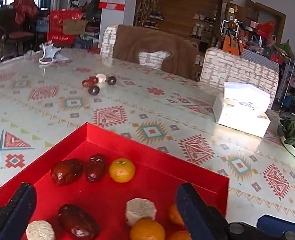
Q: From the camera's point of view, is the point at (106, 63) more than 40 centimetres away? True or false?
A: True.
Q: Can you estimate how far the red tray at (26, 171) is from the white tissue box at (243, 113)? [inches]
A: 18 inches.
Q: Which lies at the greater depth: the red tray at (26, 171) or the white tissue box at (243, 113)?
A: The white tissue box.
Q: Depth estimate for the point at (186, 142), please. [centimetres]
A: 40 centimetres.
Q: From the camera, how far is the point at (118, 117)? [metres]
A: 0.43 metres.
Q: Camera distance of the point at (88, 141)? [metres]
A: 0.33 metres.
